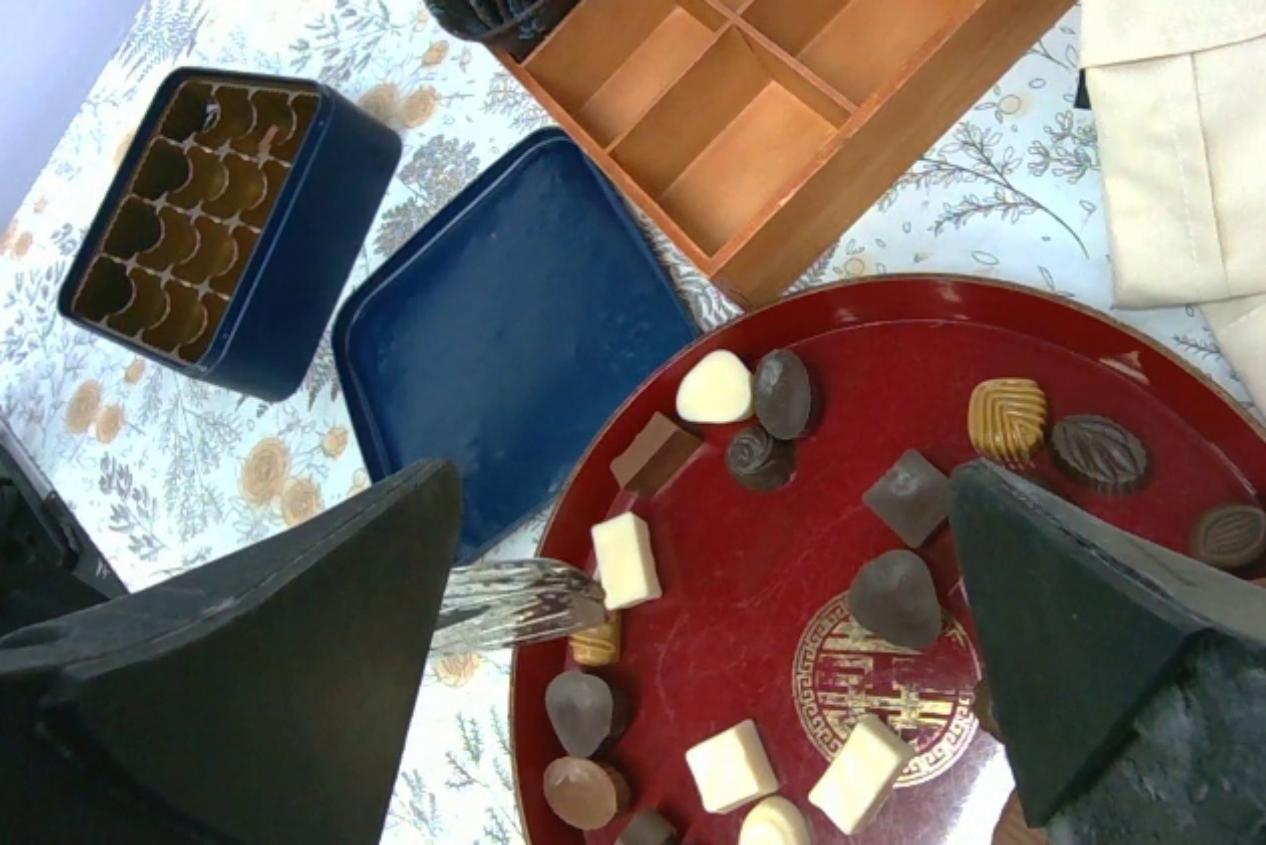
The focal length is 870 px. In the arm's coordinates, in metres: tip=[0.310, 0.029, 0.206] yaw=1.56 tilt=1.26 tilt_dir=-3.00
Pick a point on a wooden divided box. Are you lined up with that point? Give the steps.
Wooden divided box: pixel (809, 17)
Going straight down, the gripper lands at: (929, 584)
Error right in the picture ~ -0.032 m
Error up in the picture ~ 0.261 m
Picture right, in the arm's axes = (cos(yaw), sin(yaw)) = (cos(1.56), sin(1.56)) = (0.011, 1.000)
Picture up, in the arm's axes = (-sin(yaw), cos(yaw)) = (-1.000, 0.011)
Move = error right * picture right + error up * picture up = -0.032 * (0.011, 1.000) + 0.261 * (-1.000, 0.011) = (-0.261, -0.029) m
Target = tip + move = (0.310, 0.029) + (-0.261, -0.029) = (0.049, 0.000) m
Length of the move = sqrt((-0.261)**2 + (-0.029)**2) = 0.263 m
Lined up (within 0.02 m)? 0.263 >= 0.02, so no
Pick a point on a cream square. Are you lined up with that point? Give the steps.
Cream square: pixel (727, 759)
Going straight down, the gripper lands at: (929, 584)
Error right in the picture ~ -0.080 m
Error up in the picture ~ -0.058 m
Picture right, in the arm's axes = (cos(yaw), sin(yaw)) = (cos(1.56), sin(1.56)) = (0.011, 1.000)
Picture up, in the arm's axes = (-sin(yaw), cos(yaw)) = (-1.000, 0.011)
Move = error right * picture right + error up * picture up = -0.080 * (0.011, 1.000) + (-0.058) * (-1.000, 0.011) = (0.057, -0.081) m
Target = tip + move = (0.310, 0.029) + (0.057, -0.081) = (0.367, -0.052) m
Length of the move = sqrt(0.057**2 + (-0.081)**2) = 0.099 m
Lined up (within 0.02 m)? 0.099 >= 0.02, so no
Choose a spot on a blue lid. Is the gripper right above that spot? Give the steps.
Blue lid: pixel (508, 328)
Going straight down, the gripper lands at: (929, 584)
Error right in the picture ~ -0.209 m
Error up in the picture ~ 0.144 m
Picture right, in the arm's axes = (cos(yaw), sin(yaw)) = (cos(1.56), sin(1.56)) = (0.011, 1.000)
Picture up, in the arm's axes = (-sin(yaw), cos(yaw)) = (-1.000, 0.011)
Move = error right * picture right + error up * picture up = -0.209 * (0.011, 1.000) + 0.144 * (-1.000, 0.011) = (-0.146, -0.207) m
Target = tip + move = (0.310, 0.029) + (-0.146, -0.207) = (0.164, -0.178) m
Length of the move = sqrt((-0.146)**2 + (-0.207)**2) = 0.253 m
Lined up (within 0.02 m)? 0.253 >= 0.02, so no
